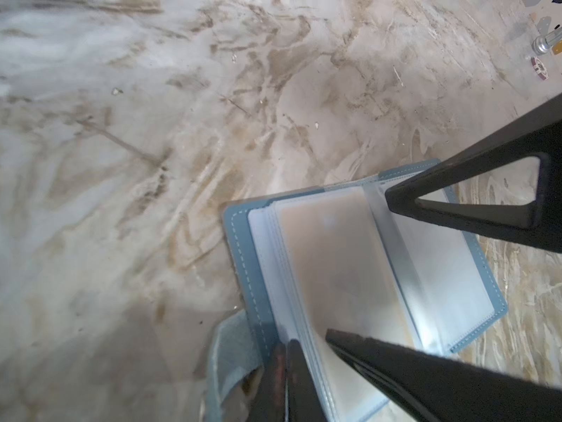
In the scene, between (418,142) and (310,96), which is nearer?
(310,96)

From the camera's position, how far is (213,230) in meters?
0.101

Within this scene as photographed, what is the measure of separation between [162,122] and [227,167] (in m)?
0.032

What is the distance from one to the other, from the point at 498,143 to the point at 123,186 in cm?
14.4

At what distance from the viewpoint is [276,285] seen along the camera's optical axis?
3.85 inches

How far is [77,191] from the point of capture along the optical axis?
0.087m

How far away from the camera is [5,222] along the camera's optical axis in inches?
3.02

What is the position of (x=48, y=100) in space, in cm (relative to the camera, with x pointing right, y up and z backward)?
(-8.6, 3.8, -9.2)

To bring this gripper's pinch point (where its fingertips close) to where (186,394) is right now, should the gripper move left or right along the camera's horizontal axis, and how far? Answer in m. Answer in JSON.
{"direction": "left", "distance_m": 0.035}

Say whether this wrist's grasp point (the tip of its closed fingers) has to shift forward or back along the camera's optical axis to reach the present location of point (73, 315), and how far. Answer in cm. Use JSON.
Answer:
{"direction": "back", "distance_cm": 1.7}

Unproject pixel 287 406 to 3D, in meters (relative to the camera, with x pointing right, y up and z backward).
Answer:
(0.002, -0.054, -0.068)

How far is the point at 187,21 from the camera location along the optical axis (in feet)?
0.415

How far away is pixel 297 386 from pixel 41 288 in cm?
8.5

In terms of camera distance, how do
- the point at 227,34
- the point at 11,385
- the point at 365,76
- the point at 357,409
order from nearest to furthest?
the point at 11,385
the point at 357,409
the point at 227,34
the point at 365,76

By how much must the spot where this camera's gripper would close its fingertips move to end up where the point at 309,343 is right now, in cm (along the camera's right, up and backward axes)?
(1.0, 0.2, -0.2)

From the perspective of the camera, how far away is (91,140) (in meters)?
0.093

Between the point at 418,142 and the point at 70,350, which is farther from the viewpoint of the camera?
the point at 418,142

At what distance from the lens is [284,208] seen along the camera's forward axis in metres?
0.110

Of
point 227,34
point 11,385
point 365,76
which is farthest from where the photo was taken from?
point 365,76

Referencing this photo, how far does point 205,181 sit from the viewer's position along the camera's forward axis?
0.348 ft

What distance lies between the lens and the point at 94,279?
0.266ft

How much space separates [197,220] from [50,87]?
0.071 m

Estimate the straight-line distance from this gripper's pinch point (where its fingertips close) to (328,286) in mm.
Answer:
31

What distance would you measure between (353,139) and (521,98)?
12.37 inches

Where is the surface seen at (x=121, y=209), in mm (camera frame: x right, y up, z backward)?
(-60, 0, -90)

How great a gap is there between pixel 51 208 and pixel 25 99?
0.130 ft

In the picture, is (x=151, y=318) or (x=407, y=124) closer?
(x=151, y=318)
